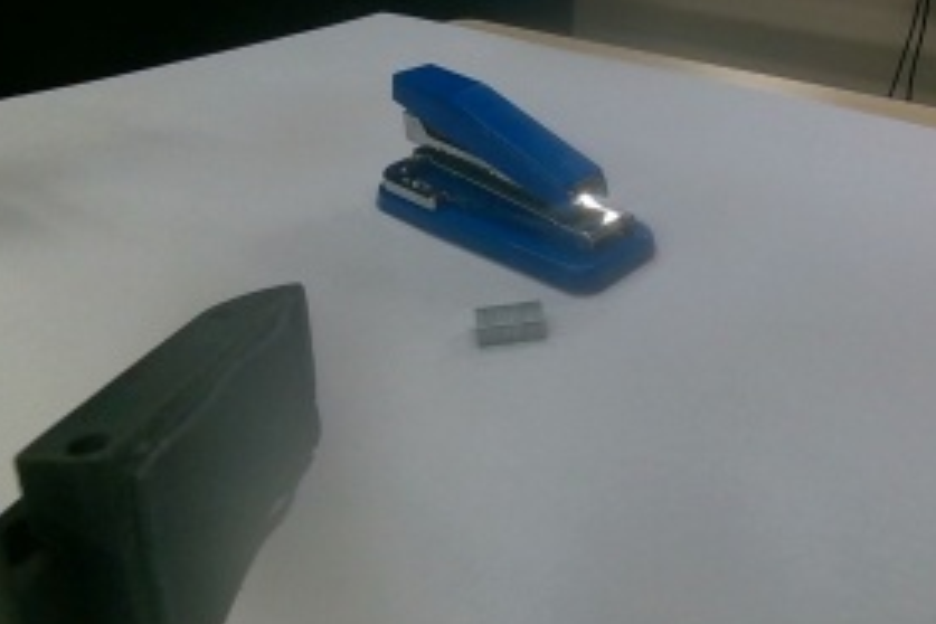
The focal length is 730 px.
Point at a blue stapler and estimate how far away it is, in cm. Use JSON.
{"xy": [494, 186], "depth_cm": 30.7}
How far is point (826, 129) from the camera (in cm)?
42.0
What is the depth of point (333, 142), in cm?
41.6
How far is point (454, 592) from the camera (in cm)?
16.9
